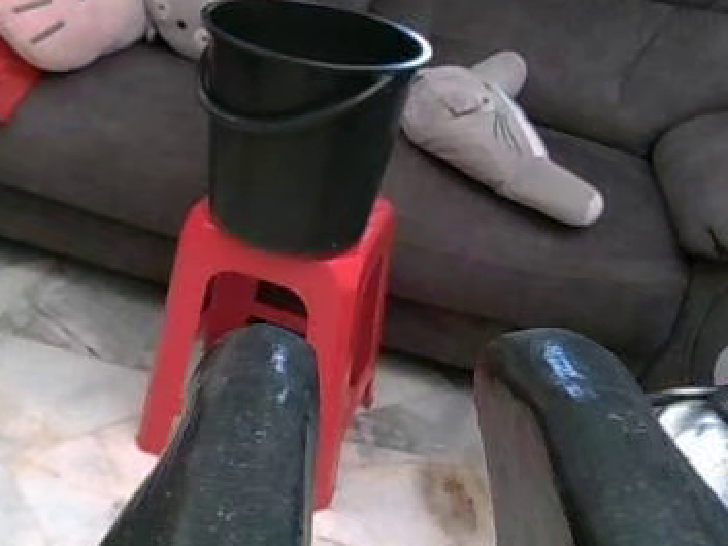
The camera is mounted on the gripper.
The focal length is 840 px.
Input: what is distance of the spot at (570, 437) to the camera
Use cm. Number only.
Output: 7.2
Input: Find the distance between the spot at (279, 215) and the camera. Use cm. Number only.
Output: 107.9
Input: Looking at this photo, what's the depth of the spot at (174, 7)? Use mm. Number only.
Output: 1536
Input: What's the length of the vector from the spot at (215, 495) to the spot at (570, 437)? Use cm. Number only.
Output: 3.1
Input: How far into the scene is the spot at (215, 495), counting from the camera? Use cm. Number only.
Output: 6.3
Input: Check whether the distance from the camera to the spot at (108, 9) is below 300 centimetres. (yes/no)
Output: yes
